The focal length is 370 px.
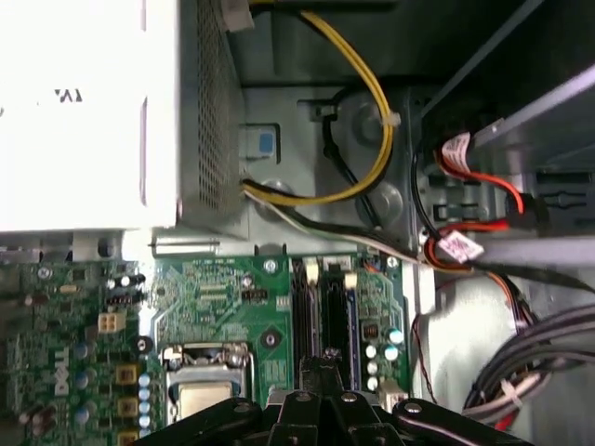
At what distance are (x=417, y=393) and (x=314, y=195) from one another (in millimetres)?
137

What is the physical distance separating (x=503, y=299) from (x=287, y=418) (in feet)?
0.654

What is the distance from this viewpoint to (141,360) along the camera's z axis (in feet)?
0.695

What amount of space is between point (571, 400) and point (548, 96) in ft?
0.716

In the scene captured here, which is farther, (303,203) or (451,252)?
(303,203)

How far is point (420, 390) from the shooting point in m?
0.226

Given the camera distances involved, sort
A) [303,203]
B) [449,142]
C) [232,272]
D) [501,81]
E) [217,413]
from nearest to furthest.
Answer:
[217,413]
[501,81]
[449,142]
[303,203]
[232,272]

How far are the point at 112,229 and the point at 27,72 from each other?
38 millimetres

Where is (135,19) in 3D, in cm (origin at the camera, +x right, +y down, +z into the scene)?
(-3.5, -4.6, 8.0)

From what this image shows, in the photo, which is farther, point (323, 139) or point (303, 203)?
point (323, 139)

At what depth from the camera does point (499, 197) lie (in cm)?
23.1

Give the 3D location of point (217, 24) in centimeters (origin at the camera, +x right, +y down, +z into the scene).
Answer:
(-2.9, -7.5, 13.5)

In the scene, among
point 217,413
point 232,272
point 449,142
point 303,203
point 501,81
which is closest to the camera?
point 217,413

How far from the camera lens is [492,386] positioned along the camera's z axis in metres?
0.171

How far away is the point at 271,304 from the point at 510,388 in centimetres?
12.6

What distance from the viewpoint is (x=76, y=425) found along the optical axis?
0.209 metres

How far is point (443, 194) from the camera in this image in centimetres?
23.0

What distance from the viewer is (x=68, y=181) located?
0.078 metres

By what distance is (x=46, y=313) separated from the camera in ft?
0.699

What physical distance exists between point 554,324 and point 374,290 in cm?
9.0

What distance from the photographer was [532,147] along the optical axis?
0.169m

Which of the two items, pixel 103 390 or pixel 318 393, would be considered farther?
pixel 103 390

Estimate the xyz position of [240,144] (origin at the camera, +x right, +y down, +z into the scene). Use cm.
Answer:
(-3.1, -4.6, 20.2)
